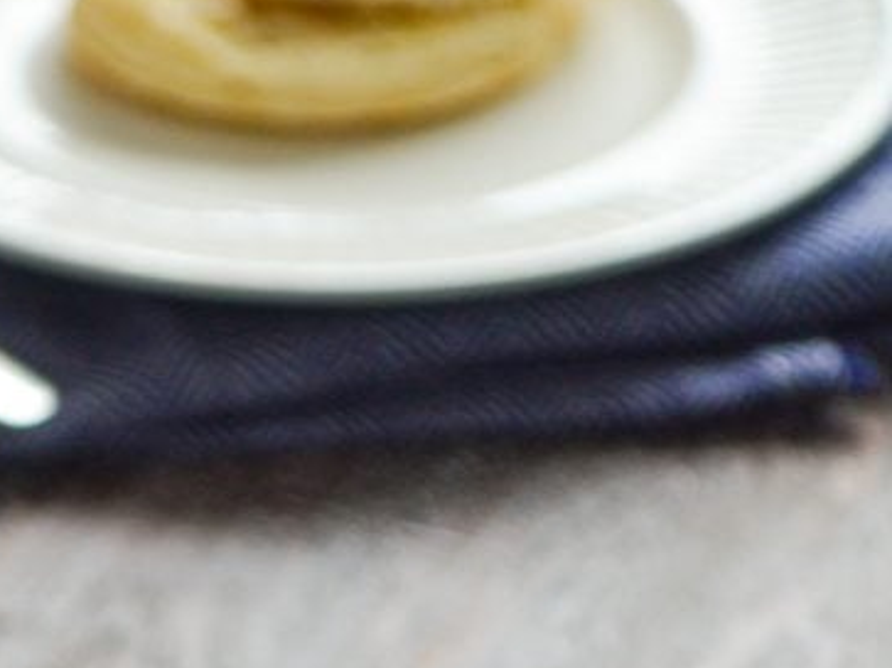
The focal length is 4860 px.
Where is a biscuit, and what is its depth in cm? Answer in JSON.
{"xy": [291, 45], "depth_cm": 75.2}
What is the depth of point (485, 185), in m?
0.740
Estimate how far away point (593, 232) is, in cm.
72.0
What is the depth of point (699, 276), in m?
0.729
